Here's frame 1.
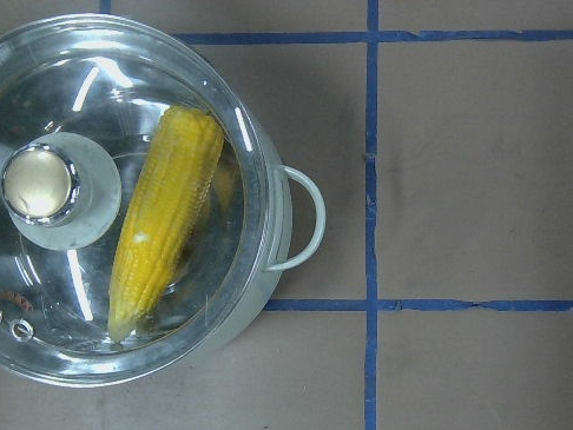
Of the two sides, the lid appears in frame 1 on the left.
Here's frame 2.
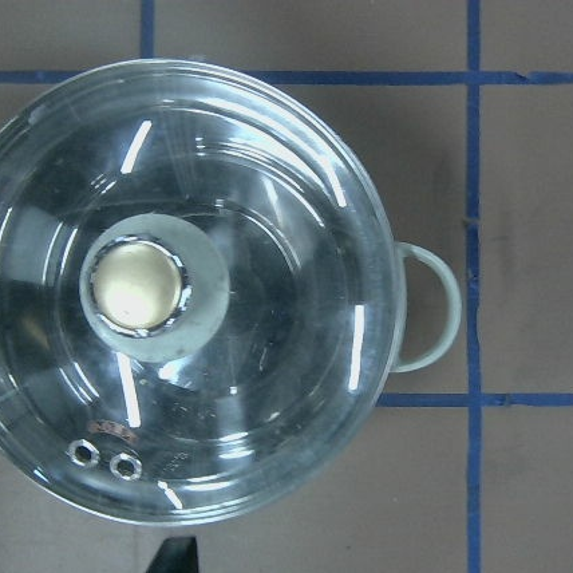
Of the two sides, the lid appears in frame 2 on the left.
